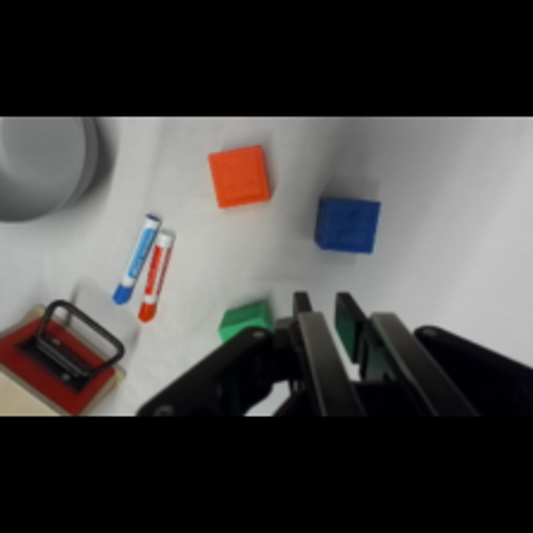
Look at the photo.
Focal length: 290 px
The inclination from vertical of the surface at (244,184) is 89°.
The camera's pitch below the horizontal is 77°.
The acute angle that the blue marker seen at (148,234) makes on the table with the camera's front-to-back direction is 22°.
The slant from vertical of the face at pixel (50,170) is 88°.
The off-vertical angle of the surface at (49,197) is 48°.
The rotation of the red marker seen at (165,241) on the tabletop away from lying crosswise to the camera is 73°.
